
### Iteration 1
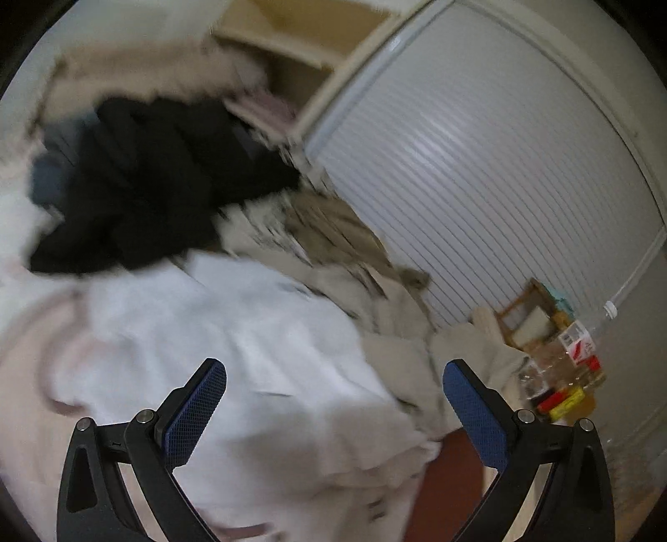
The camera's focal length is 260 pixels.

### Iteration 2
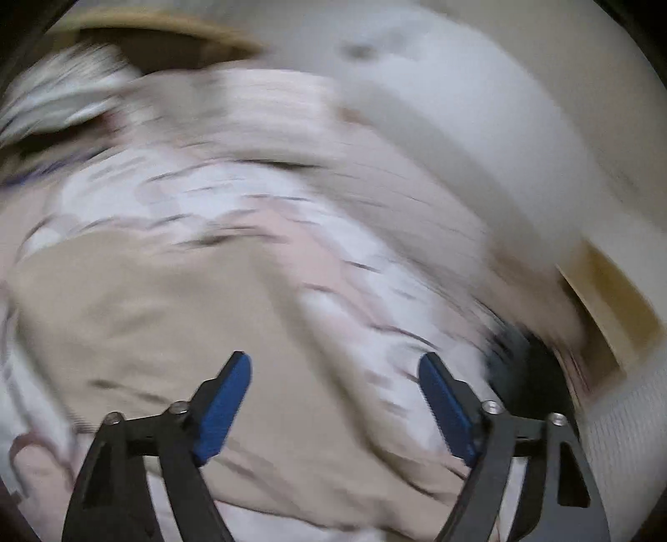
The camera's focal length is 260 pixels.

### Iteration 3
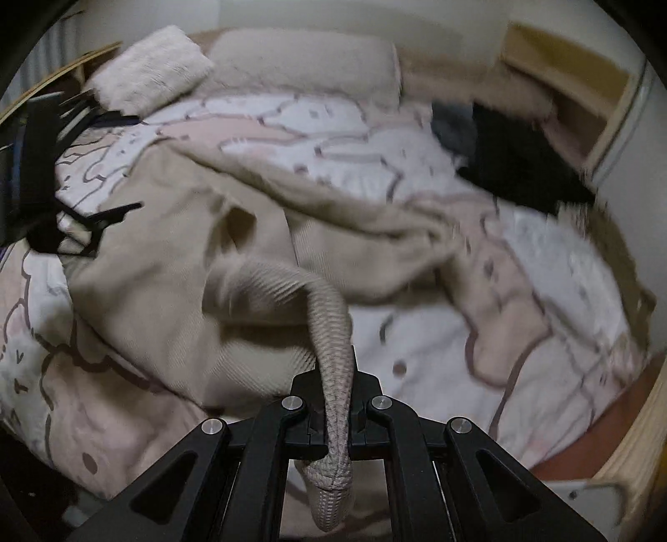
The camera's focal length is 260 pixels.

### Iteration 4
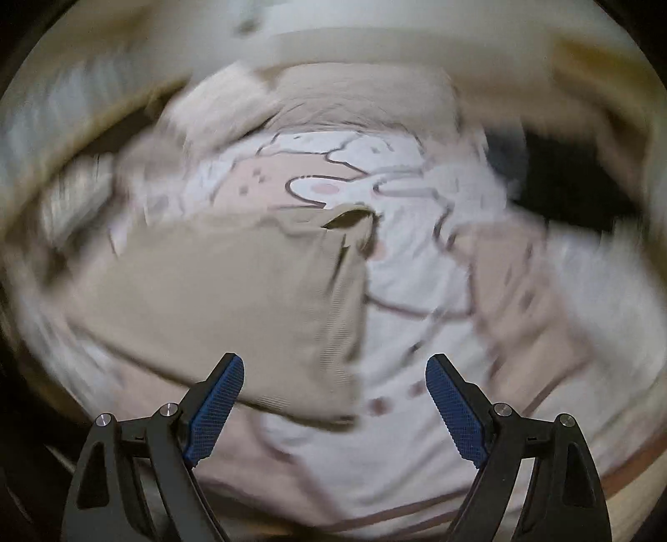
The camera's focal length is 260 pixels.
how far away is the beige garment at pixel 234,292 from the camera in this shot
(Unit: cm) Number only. 32.7
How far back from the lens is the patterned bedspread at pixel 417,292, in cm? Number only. 30.1
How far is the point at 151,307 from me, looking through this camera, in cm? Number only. 32.0
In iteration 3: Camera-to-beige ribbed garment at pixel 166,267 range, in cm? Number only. 17.9
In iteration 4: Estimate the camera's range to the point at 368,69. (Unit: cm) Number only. 66.4
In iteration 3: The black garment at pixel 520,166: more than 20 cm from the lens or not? Yep
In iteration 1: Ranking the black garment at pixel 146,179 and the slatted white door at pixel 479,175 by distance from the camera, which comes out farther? slatted white door
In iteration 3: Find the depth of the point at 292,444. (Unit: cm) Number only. 6.4
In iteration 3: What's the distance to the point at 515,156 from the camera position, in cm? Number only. 41.9
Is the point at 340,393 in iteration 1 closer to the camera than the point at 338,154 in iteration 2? Yep
